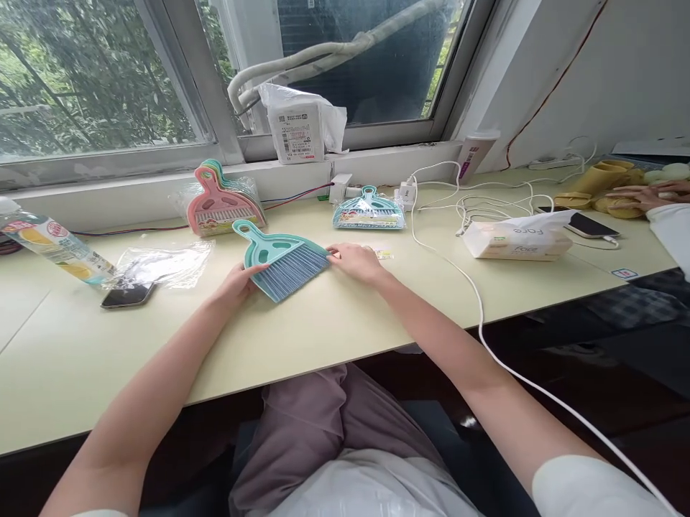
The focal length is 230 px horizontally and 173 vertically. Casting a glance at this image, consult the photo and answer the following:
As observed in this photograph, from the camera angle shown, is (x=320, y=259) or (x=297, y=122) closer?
(x=320, y=259)

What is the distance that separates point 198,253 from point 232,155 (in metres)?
0.377

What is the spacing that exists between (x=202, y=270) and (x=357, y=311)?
31.9 centimetres

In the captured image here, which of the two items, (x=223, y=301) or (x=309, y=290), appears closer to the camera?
(x=223, y=301)

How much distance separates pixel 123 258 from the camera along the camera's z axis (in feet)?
1.396

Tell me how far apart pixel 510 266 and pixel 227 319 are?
525mm

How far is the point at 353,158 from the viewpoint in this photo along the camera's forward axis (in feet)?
2.183

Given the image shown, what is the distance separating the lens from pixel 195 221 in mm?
491

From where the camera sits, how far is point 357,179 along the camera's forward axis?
699 millimetres

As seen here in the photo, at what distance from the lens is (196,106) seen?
489 millimetres

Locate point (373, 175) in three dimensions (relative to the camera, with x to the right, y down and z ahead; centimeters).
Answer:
(8.5, -33.2, 71.6)

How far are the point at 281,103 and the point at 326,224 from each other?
35.8cm

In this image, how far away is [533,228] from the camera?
1.570 feet

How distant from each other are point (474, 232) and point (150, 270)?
2.222 ft

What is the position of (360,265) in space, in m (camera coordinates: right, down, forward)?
(0.024, 0.014, 0.370)

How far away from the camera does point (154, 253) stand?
17.48 inches

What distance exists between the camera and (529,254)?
1.601 feet

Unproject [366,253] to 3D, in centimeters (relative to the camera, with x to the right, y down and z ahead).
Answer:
(3.6, -1.1, 40.4)

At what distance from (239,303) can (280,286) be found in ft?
0.253

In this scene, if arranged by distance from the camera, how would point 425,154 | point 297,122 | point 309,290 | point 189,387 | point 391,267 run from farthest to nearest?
point 425,154
point 297,122
point 391,267
point 309,290
point 189,387

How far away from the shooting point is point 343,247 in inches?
15.90

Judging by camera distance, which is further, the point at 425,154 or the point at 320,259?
the point at 425,154

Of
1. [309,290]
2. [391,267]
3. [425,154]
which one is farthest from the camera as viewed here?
[425,154]
